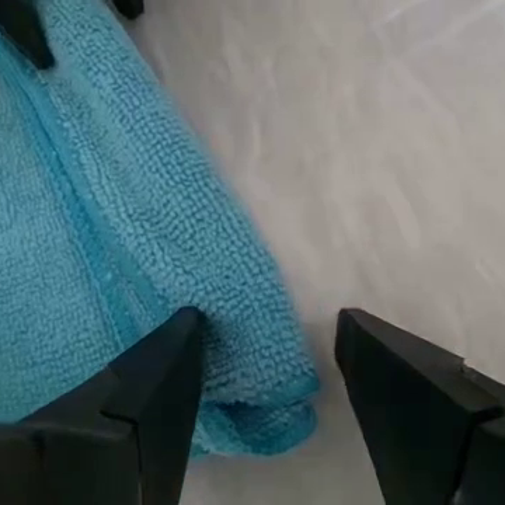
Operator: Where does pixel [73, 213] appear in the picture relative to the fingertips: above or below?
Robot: above
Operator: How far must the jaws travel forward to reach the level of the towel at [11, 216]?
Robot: 2.8 centimetres
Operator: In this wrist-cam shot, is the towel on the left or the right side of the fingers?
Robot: left
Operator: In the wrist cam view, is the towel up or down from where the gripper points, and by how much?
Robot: 2.2 centimetres up
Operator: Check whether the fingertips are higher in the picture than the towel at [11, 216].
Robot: no
